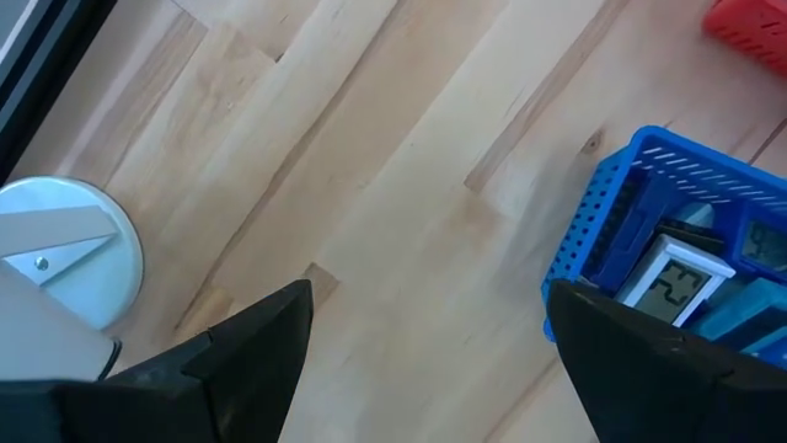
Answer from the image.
Is the separation between the red basket @ (747, 22) and the tool tip below 12 cm? Yes or no?

no

After a 20 cm push forward along its pointing axis, is the end effector still shy of the blue basket @ (715, 179)? Yes or no?

no

How much lateral travel brings the tool tip in line with the blue basket @ (715, 179)?

right: 15.2 cm

Sideways distance, fingertips to the small white clock @ (679, 272)?

right: 13.9 cm

